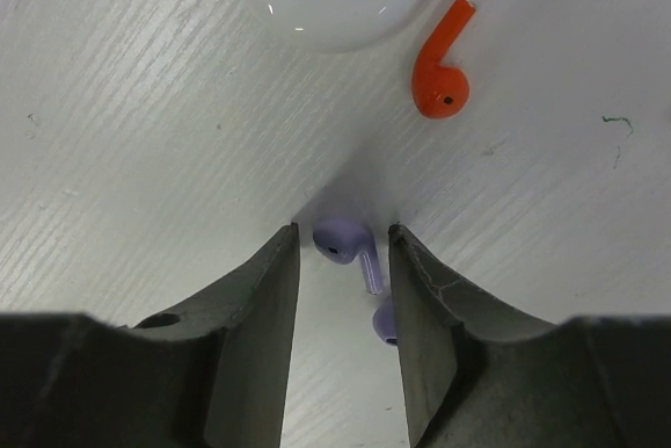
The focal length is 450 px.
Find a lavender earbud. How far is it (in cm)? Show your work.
Pixel: (343, 239)
Edge pixels: (343, 264), (370, 232)
Apparent span = sqrt((370 - 343)^2 + (264 - 232)^2) = 42 px
True span ≈ 1.4 cm
Distance = focal length * true span / apparent span = 450 * 1.4 / 42 = 15.0 cm
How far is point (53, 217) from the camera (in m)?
0.15
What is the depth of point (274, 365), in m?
0.10
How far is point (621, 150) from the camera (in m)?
0.14
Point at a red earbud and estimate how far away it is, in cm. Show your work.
Pixel: (438, 87)
Edge pixels: (438, 117), (445, 14)
Apparent span = sqrt((445 - 438)^2 + (117 - 14)^2) = 103 px
True span ≈ 2.7 cm
Distance = focal length * true span / apparent span = 450 * 2.7 / 103 = 11.8 cm
